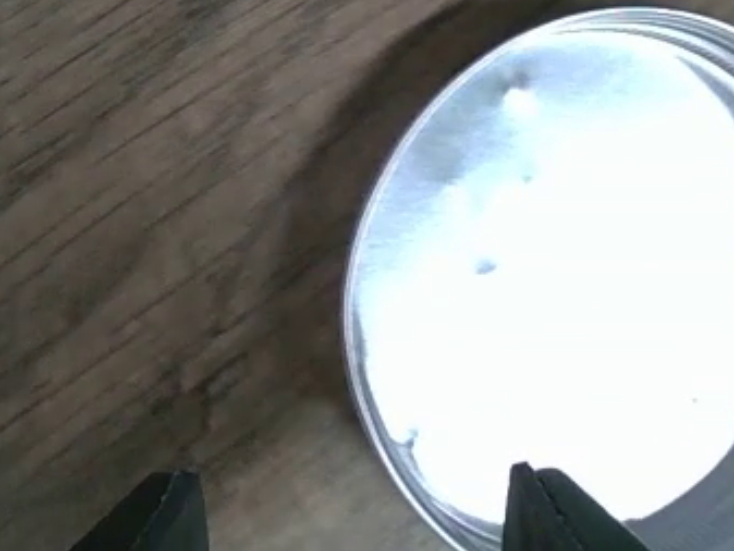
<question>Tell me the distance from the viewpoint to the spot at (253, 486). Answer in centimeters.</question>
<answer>12.8</answer>
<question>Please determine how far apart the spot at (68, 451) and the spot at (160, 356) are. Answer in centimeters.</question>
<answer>1.8</answer>
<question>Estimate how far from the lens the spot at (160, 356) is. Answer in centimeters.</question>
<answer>12.3</answer>
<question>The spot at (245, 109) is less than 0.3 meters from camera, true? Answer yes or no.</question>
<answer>yes</answer>
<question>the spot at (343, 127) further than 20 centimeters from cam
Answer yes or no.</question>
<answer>no</answer>
